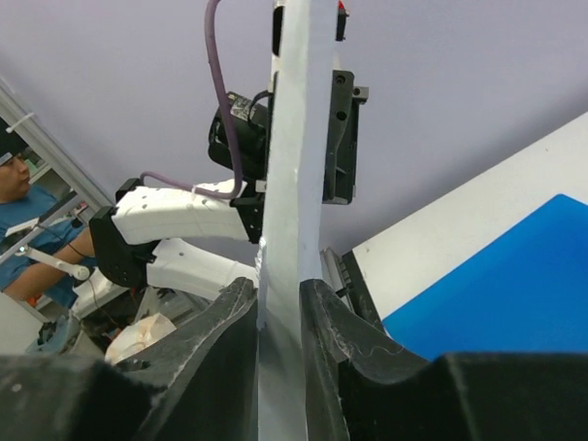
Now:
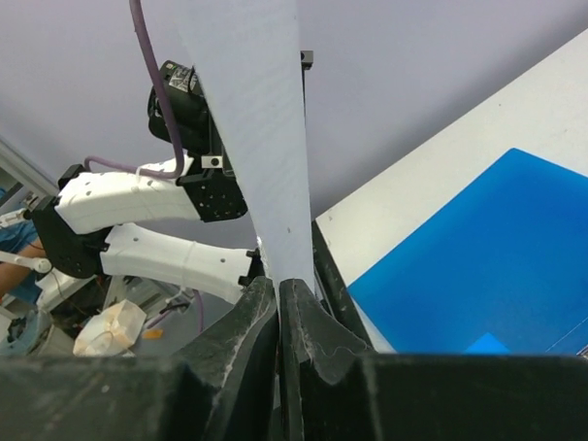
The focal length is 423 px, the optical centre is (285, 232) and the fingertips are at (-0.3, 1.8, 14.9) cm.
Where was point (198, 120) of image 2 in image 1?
[255, 147]
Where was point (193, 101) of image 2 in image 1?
[251, 129]
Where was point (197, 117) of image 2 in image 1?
[254, 144]
